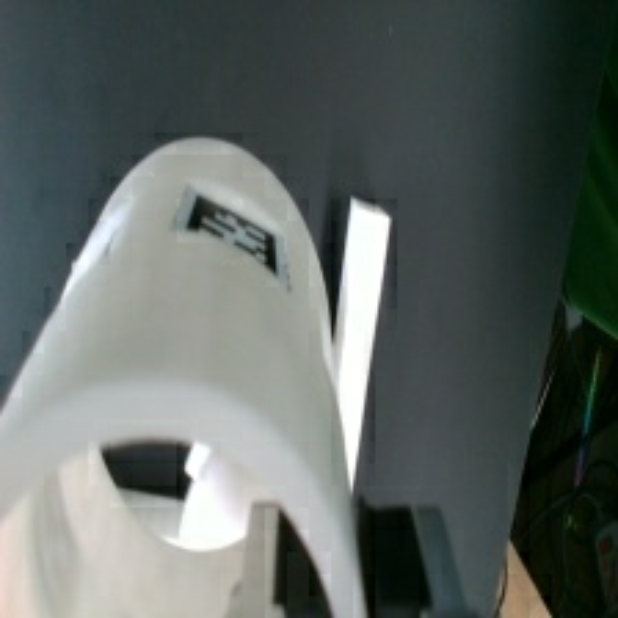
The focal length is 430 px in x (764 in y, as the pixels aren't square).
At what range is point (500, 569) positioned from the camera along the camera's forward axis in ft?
1.23

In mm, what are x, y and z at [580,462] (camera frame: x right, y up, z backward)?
(674, -224, -1103)

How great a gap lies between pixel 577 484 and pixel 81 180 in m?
1.20

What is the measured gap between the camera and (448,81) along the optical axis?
0.31 meters

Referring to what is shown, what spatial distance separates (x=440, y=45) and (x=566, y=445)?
3.302 feet

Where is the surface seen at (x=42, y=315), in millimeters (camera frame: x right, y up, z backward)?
(-184, -4, -298)

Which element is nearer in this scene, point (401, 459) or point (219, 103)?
point (219, 103)

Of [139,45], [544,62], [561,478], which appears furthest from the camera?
[561,478]

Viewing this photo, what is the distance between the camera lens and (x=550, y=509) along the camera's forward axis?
44.02 inches

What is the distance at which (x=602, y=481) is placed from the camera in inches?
43.88

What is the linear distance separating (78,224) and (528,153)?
31.8 cm

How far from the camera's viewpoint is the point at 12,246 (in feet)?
0.95

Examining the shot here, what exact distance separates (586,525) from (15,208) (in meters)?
1.29

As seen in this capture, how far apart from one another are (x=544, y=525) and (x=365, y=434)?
39.18 inches

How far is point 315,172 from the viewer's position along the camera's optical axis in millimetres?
306

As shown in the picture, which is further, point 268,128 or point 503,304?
point 503,304

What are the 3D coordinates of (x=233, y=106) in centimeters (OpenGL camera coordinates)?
(-5.4, 7.5, -29.3)

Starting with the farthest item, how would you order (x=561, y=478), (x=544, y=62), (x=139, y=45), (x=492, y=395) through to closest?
1. (x=561, y=478)
2. (x=492, y=395)
3. (x=544, y=62)
4. (x=139, y=45)

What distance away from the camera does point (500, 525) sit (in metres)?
0.37

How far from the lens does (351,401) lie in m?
0.30

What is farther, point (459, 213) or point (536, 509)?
point (536, 509)

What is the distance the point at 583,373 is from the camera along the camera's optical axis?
104.3 cm

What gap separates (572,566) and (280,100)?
119.8cm
